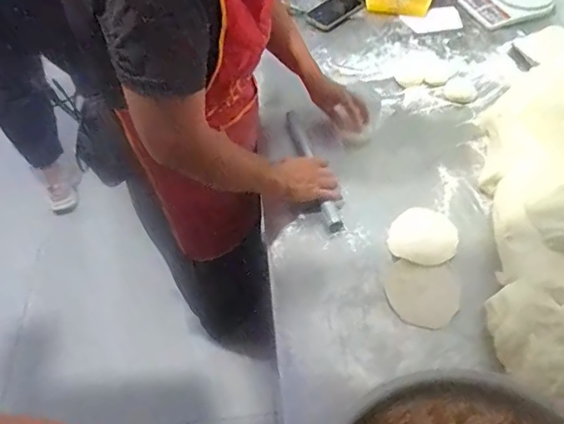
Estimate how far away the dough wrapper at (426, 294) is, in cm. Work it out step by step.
Endpoints: (383, 288), (461, 288)
Physical size ≈ 12.5 cm
Size in pixels = 461 - 383 = 78 px
Focal length ≈ 470 px
Depth = focal length · physical size / size in pixels = 470 · 12.5 / 78 = 75.3 cm
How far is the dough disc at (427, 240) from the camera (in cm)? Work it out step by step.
Endpoints: (386, 239), (459, 239)
Physical size ≈ 12.6 cm
Size in pixels = 459 - 386 = 73 px
Depth = focal length · physical size / size in pixels = 470 · 12.6 / 73 = 81.1 cm
